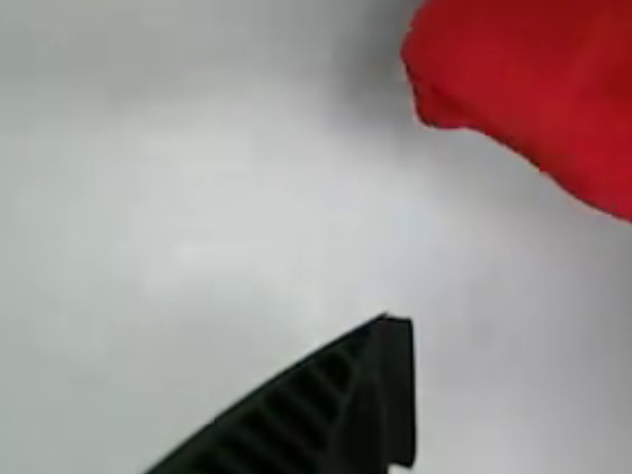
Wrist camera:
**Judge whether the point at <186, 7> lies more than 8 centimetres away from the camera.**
yes

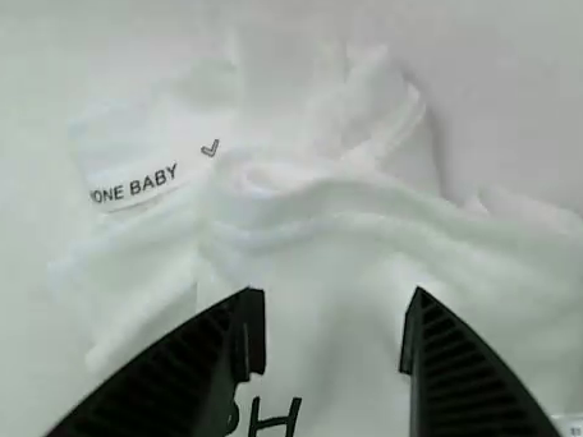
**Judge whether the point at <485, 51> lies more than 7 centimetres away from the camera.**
yes

